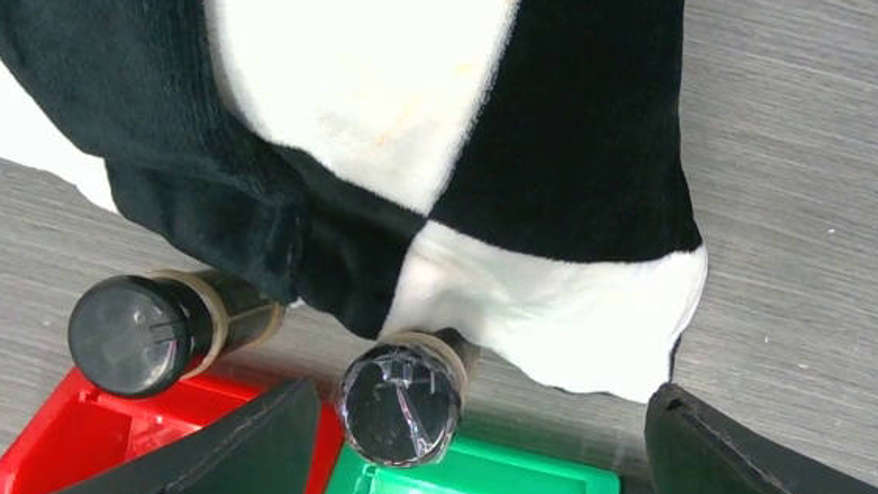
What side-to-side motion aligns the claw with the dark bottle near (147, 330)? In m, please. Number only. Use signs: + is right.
-0.106

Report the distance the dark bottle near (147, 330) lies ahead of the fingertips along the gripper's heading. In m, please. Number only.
0.053

